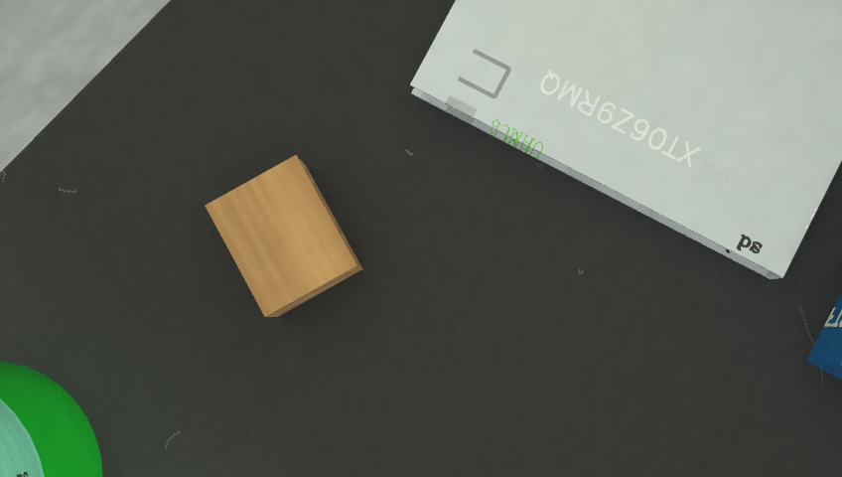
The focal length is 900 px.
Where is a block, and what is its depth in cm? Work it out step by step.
Position in the image: (283, 238)
Edges: (251, 179), (315, 296)
Span in the image = √((315 - 251)² + (296 - 179)²) = 133 px
True span ≈ 4.0 cm
Distance = focal length · true span / span in the image = 900 · 4.0 / 133 = 27.1 cm
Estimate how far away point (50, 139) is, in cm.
29.2
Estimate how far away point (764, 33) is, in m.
0.277
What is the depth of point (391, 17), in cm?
29.3
